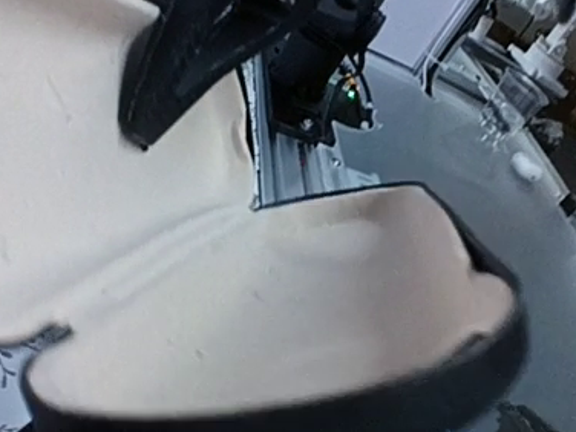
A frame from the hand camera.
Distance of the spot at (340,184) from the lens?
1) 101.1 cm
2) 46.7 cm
2
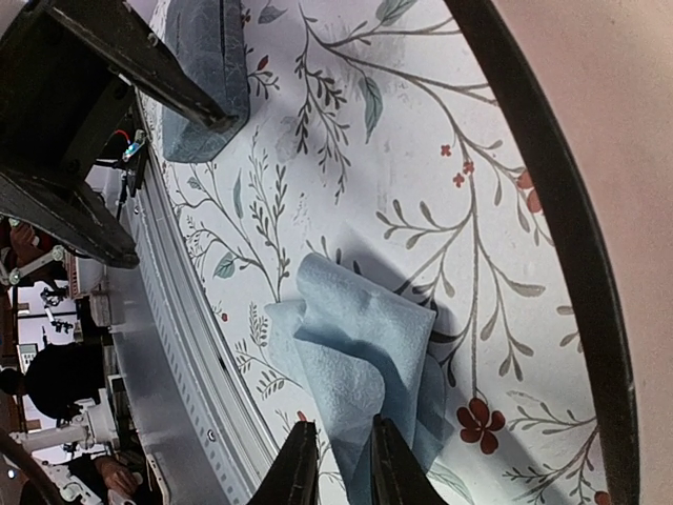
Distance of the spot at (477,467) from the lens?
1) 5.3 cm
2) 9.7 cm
2
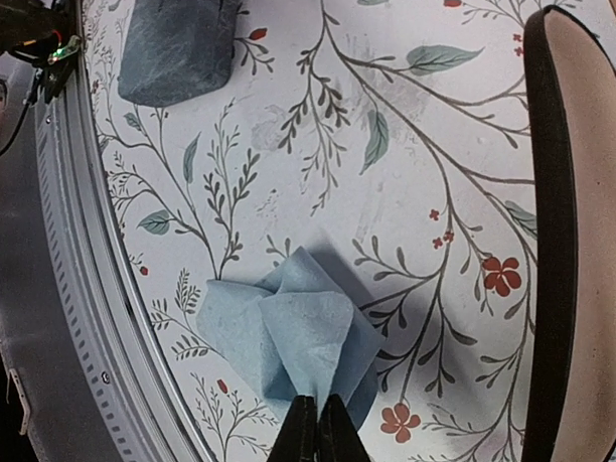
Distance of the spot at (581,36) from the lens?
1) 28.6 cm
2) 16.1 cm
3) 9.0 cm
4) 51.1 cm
3
